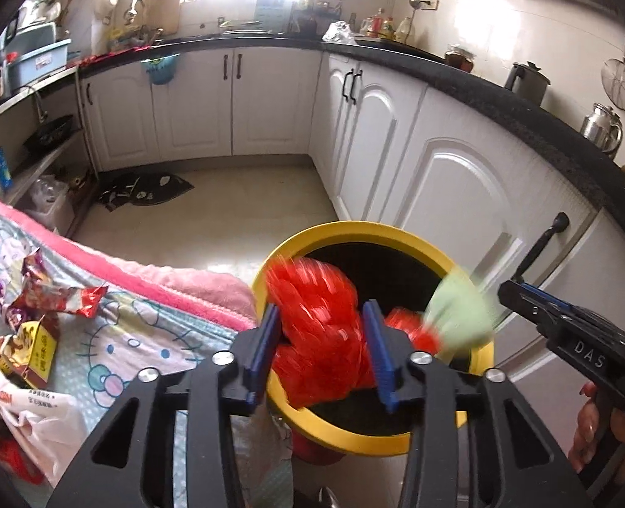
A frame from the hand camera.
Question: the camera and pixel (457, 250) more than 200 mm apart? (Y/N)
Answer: Y

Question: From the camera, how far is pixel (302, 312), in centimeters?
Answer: 12.0 cm

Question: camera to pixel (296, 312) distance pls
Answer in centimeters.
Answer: 12.1 cm

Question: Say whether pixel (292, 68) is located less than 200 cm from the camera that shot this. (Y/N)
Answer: Y

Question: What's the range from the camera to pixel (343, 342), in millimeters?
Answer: 112 mm

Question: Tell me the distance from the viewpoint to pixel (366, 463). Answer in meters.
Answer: 0.415 m

